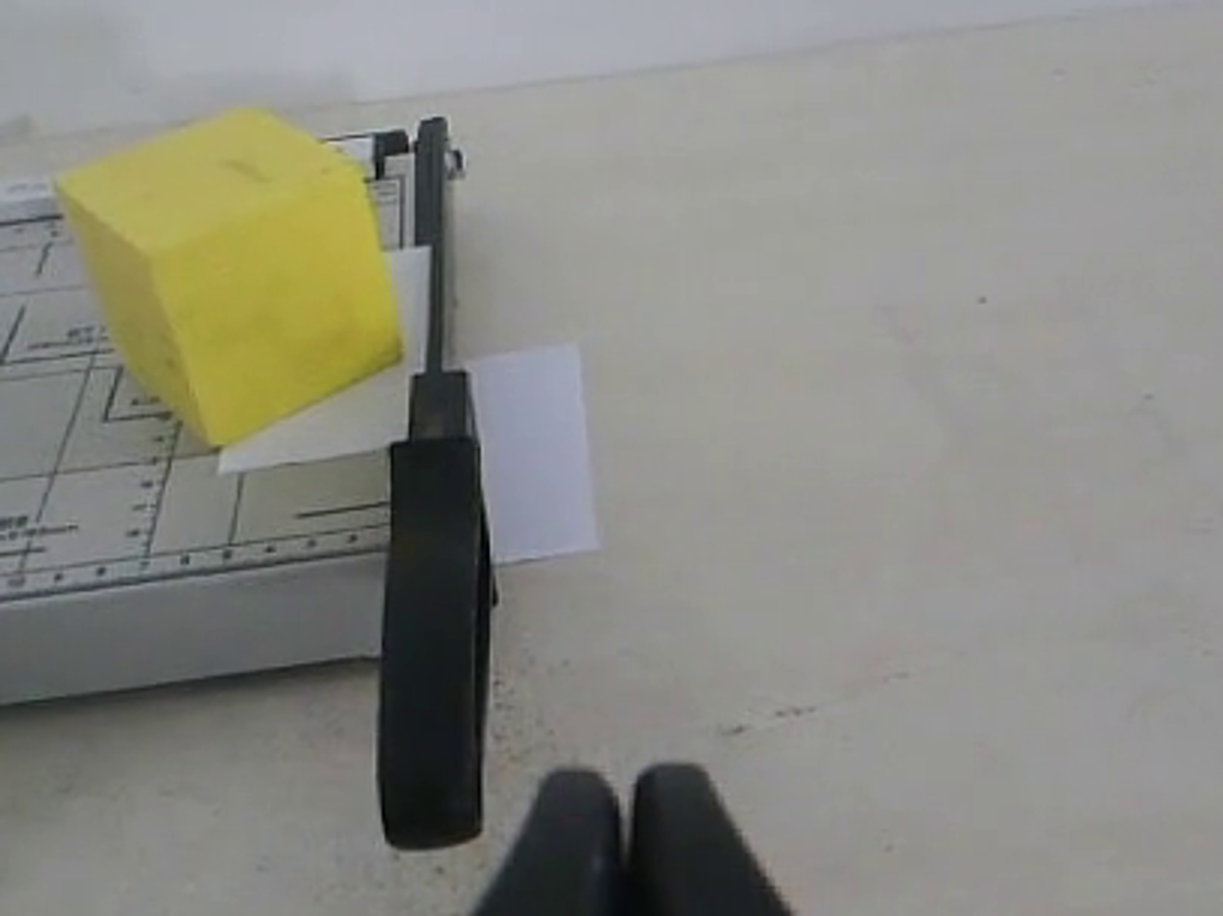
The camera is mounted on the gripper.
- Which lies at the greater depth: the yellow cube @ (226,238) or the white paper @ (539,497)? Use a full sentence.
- Seen from the camera, of the yellow cube @ (226,238) and the white paper @ (539,497) the further one is the white paper.
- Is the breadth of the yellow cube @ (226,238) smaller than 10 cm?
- yes
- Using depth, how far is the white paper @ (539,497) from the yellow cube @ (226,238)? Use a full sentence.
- The white paper @ (539,497) and the yellow cube @ (226,238) sit about 11.5 cm from each other.
